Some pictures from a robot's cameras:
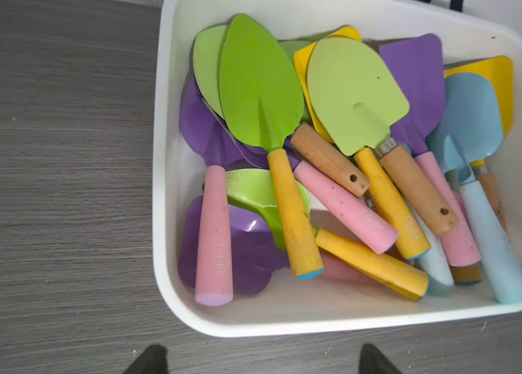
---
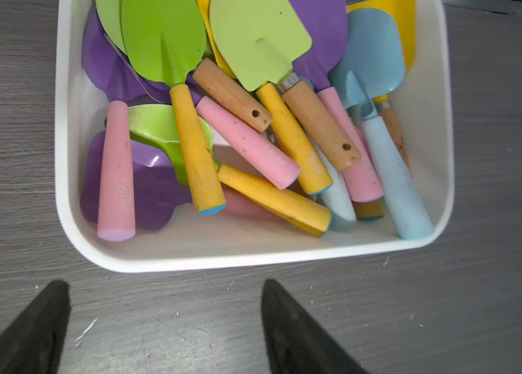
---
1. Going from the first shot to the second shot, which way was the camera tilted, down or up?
Down.
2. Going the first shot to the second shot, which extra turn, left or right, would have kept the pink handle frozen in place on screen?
Left.
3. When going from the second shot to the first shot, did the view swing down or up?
Up.
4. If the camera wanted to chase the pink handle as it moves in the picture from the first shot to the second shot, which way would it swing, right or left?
Left.
